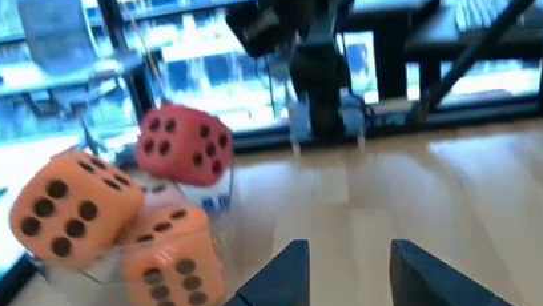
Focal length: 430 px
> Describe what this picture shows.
A blurry view past two dark gripper fingers shows orange and red dice with black dots in a clear container on a light wooden surface, with dark equipment and bright windows behind.
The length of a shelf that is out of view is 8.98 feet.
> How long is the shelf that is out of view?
8.98 feet
> The spot at (9,120) is further than the dice near (161,266) by how much, in cm? Answer in a sentence.
Relative to the camera, the spot at (9,120) is deeper than the dice near (161,266) by 314.5 centimetres.
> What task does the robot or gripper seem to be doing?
It seems to be picking up or putting down large dice at a clear container.
> Depth comparison between the spot at (173,277) and the spot at (394,55): which is farther? Answer in a sentence.
Ranking the spot at (173,277) and the spot at (394,55) by depth, the farther comes out as the spot at (394,55).
